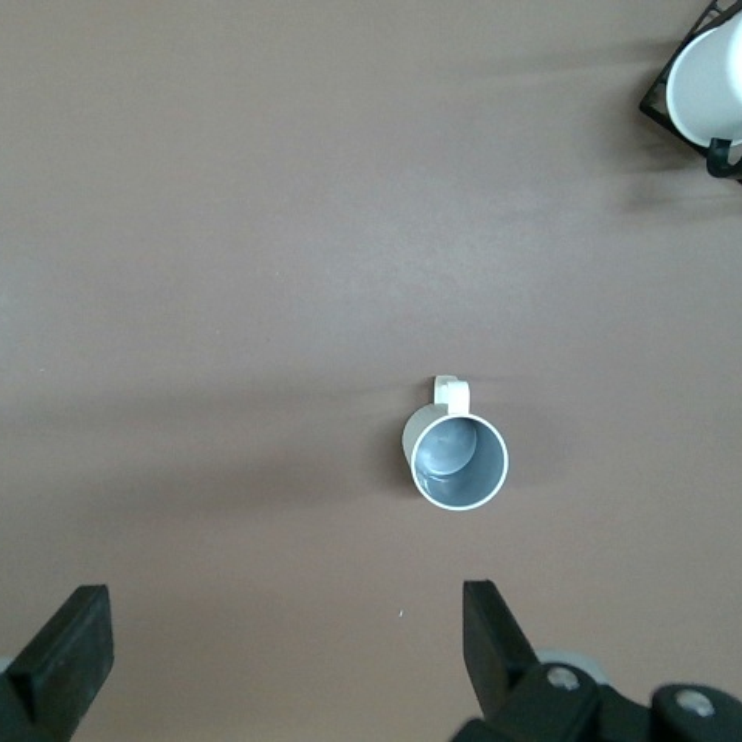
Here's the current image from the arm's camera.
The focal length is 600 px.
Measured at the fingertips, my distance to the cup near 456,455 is 44.6cm.
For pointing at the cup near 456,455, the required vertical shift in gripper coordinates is down.
